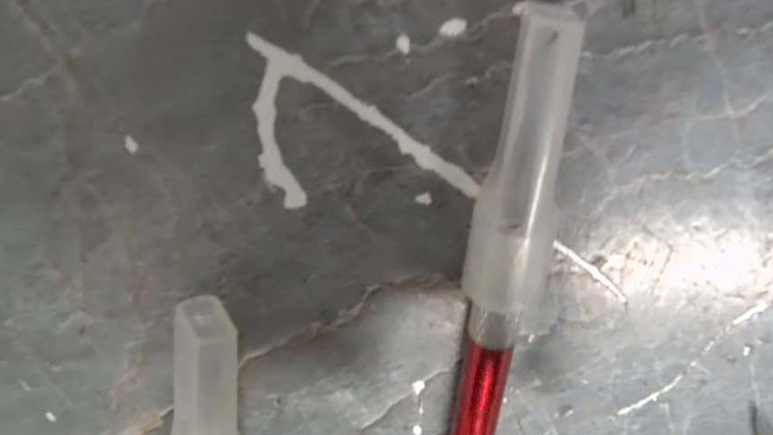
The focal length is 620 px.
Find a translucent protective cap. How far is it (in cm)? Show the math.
Location: (512, 239)
Opposite edges: (499, 313), (552, 5)
Span in pixels = sqrt((552 - 499)**2 + (313 - 5)**2) = 313 px
True span ~ 4.5 cm
Depth = focal length * true span / span in pixels = 620 * 4.5 / 313 = 8.9 cm
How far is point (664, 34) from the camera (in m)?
0.085
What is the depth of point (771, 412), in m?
0.112
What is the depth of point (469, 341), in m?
0.102
